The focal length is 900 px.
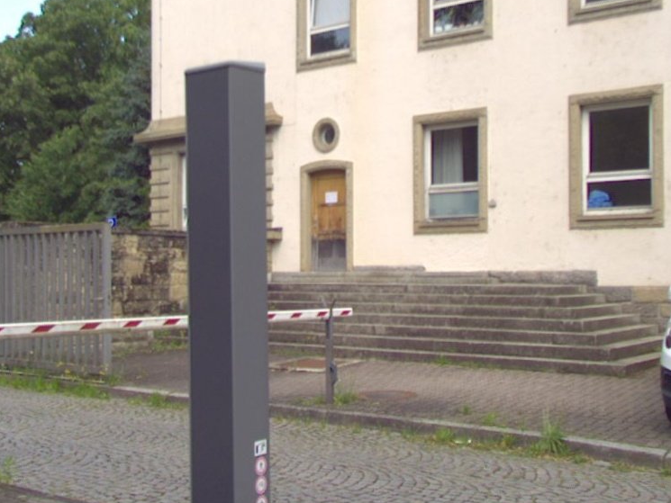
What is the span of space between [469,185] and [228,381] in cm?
702

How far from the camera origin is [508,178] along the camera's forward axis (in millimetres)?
16571

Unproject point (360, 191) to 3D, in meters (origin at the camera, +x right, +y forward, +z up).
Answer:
(0.48, 18.35, 1.19)

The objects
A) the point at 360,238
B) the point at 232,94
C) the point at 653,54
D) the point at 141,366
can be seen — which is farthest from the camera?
the point at 360,238

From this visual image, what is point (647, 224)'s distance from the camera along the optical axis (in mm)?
15170

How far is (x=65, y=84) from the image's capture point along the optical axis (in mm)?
52866

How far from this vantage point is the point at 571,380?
1152cm

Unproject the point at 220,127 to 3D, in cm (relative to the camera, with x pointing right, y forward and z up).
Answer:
(-50, 387, 52)

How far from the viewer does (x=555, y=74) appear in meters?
16.1

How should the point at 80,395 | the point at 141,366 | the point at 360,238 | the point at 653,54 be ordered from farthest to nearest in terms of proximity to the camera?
the point at 360,238 → the point at 653,54 → the point at 141,366 → the point at 80,395

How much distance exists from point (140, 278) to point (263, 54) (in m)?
12.8

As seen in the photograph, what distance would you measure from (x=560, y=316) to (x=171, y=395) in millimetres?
5821

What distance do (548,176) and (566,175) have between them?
0.33 m

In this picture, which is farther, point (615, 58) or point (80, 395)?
point (615, 58)

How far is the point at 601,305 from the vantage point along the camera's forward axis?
15.1 meters

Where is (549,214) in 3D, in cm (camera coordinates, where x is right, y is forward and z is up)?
(371, 1612, 62)

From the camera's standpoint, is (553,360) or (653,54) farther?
(653,54)

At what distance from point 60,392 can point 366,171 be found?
815 centimetres

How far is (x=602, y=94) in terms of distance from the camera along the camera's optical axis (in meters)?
15.6

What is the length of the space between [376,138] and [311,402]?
28.7 ft

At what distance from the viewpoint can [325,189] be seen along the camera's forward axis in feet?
62.5

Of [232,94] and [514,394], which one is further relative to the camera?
[514,394]

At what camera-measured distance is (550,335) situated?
1294 cm
